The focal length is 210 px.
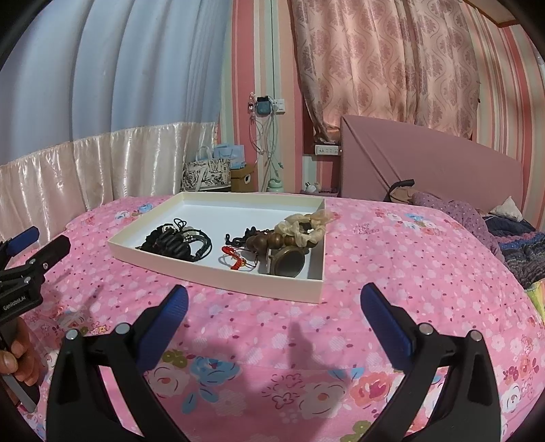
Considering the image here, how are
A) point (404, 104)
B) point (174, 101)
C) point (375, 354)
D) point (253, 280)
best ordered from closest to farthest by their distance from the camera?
point (375, 354)
point (253, 280)
point (174, 101)
point (404, 104)

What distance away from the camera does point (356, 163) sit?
43.44 inches

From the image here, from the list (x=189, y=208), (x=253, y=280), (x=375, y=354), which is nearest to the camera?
(x=375, y=354)

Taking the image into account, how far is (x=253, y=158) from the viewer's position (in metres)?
1.311

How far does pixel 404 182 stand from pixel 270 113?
906 mm

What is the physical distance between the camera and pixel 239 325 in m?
0.182

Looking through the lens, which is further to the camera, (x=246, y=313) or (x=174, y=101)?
(x=174, y=101)

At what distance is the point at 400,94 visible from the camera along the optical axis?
0.954 meters

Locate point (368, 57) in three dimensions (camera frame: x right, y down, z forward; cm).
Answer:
(58.0, -99.0, 88.3)

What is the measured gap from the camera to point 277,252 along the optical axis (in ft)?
0.752

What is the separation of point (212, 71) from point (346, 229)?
1.231 metres

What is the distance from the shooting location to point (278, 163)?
1.291 m

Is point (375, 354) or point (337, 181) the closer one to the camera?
point (375, 354)

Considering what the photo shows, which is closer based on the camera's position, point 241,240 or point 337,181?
point 241,240

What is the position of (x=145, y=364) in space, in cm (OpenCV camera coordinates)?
(-4.6, 5.1, 5.2)

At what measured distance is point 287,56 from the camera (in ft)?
3.277

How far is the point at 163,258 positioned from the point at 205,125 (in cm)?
121.4

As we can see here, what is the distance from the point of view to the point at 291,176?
51.83 inches

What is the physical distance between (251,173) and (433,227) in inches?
42.27

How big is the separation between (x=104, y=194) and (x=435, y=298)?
850 mm

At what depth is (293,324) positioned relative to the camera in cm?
18.3

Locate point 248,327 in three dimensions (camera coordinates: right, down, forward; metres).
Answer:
(-0.023, 0.100, 0.179)

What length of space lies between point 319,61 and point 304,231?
120.3 cm
